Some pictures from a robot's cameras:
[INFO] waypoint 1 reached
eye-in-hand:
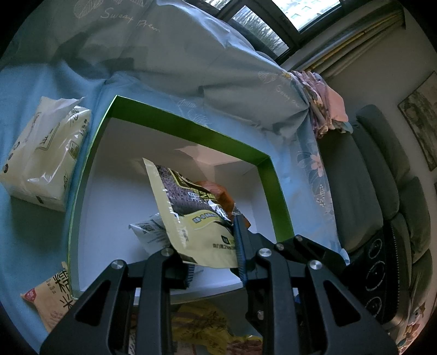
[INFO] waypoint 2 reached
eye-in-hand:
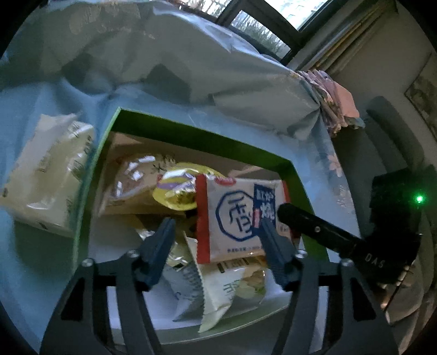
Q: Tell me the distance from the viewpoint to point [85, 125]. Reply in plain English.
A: The camera sees point [85, 125] at a depth of 13.0 cm.
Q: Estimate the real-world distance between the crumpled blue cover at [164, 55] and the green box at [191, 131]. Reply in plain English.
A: distance from the crumpled blue cover at [164, 55] to the green box at [191, 131] is roughly 25.4 cm
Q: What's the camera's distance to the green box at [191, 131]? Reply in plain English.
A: From where the picture was taken, the green box at [191, 131] is about 18.6 cm away.
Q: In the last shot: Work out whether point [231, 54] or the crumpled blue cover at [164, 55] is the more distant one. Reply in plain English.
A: Of point [231, 54] and the crumpled blue cover at [164, 55], the more distant from the viewpoint is point [231, 54].
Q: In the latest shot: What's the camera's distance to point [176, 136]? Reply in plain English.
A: Judging by eye, point [176, 136] is 18.8 cm from the camera.
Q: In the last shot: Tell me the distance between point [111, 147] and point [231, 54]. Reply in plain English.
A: The actual distance between point [111, 147] and point [231, 54] is close to 36.8 cm.
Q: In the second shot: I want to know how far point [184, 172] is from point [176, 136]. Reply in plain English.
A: As the crow flies, point [184, 172] to point [176, 136] is 5.9 cm.
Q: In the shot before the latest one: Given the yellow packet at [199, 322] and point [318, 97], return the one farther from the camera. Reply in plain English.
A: Between the yellow packet at [199, 322] and point [318, 97], the greater distance from the camera belongs to point [318, 97].
